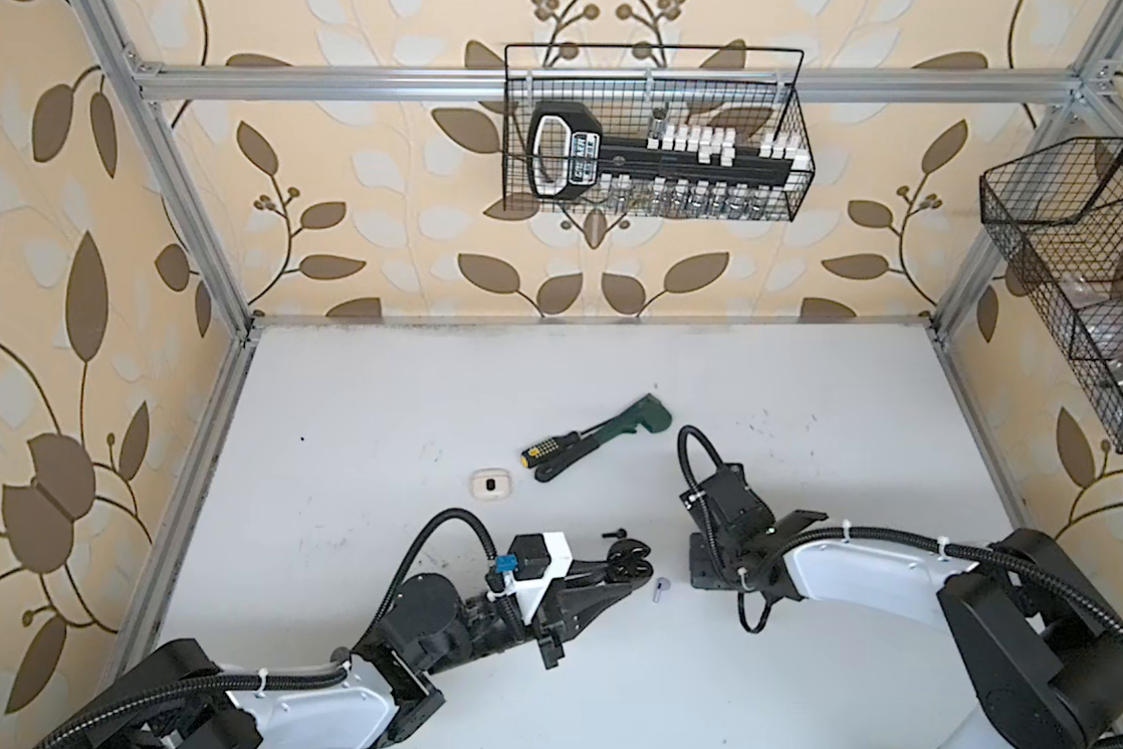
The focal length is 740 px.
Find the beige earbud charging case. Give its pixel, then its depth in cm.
(485, 485), 100.4 cm
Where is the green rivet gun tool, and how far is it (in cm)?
(549, 456), 104.1 cm
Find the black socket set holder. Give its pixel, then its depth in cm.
(570, 154), 84.9 cm
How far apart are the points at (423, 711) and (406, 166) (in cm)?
71.8
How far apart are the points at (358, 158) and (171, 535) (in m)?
0.588
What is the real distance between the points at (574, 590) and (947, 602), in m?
0.349
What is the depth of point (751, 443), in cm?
108.8
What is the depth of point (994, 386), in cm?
116.3
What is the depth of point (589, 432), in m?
1.078
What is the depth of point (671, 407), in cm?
111.1
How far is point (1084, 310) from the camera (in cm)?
70.9
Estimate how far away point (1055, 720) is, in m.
0.452
